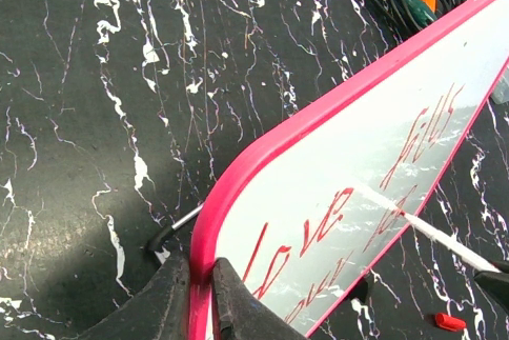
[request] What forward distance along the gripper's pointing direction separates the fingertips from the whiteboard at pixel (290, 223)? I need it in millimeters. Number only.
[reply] 28
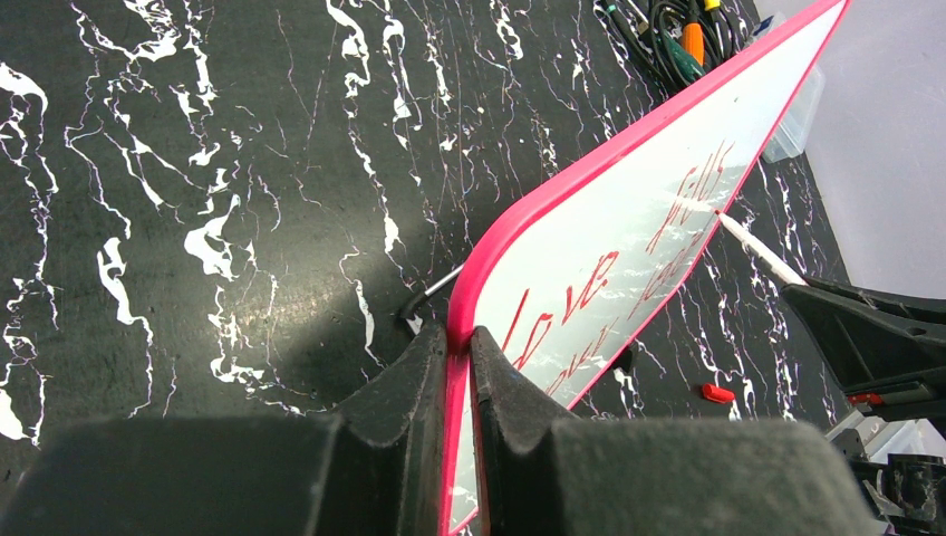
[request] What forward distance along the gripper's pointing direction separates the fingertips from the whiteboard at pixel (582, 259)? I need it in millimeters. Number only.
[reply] 42
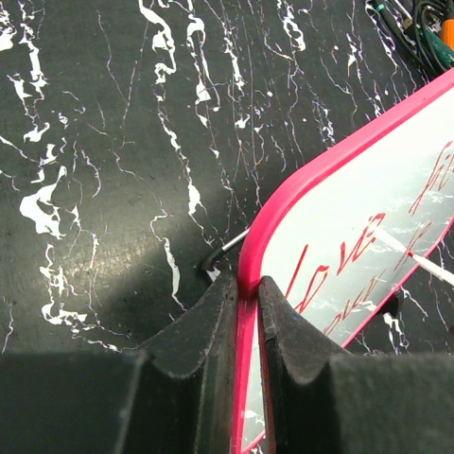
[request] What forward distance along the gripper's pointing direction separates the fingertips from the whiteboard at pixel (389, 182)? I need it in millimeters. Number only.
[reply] 58
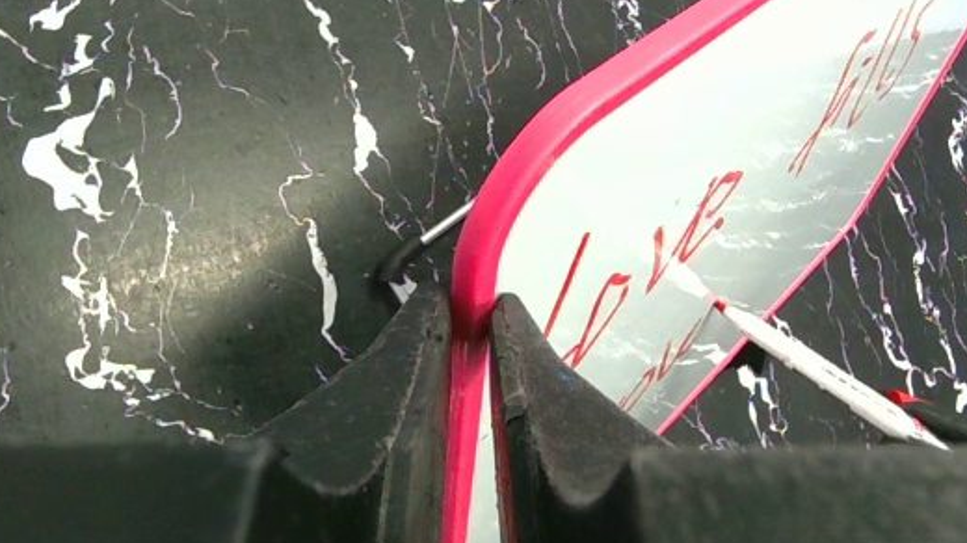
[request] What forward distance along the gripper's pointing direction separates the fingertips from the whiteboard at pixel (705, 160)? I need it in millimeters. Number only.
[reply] 48
